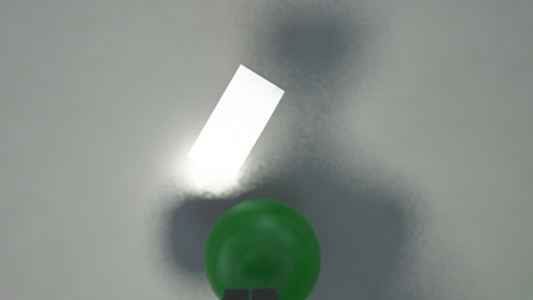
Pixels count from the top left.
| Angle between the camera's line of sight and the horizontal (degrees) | 86 |
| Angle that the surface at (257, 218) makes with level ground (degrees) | 54 |
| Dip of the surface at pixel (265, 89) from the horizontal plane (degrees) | 0 |
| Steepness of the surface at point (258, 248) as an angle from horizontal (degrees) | 24 |
